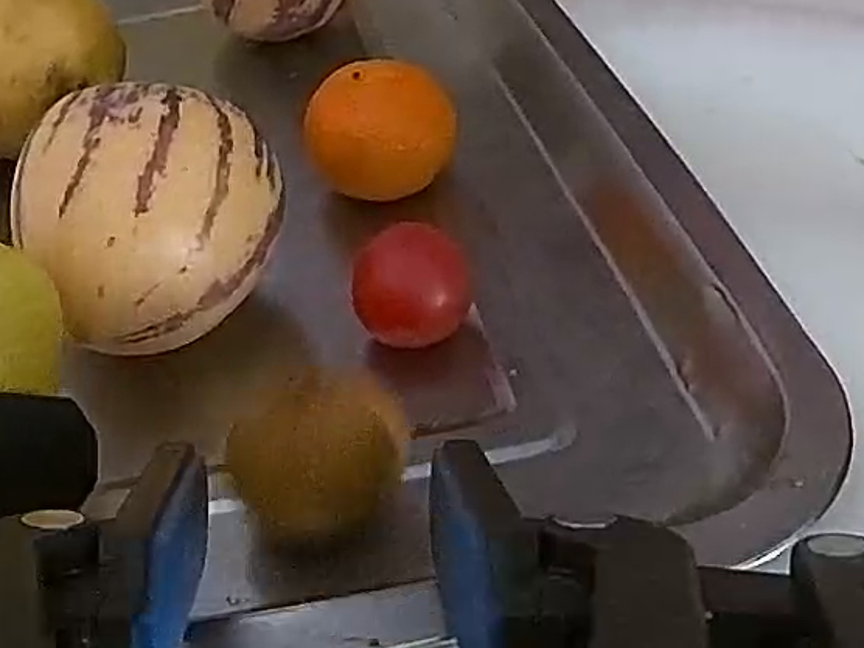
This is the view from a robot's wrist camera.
If a cursor moved straight across the picture from left to right, would it pass the striped melon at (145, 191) before the red tomato at (412, 275)?
yes
If I exchange the positions of the red tomato at (412, 275) and the striped melon, which way does the striped melon travel in this photo, left or right?
right
Should the robot plan a wider path for the red tomato at (412, 275) than for the striped melon?
no
Which of the striped melon or the red tomato at (412, 275) would a compact lightbox more easily hold for photographing?
the red tomato
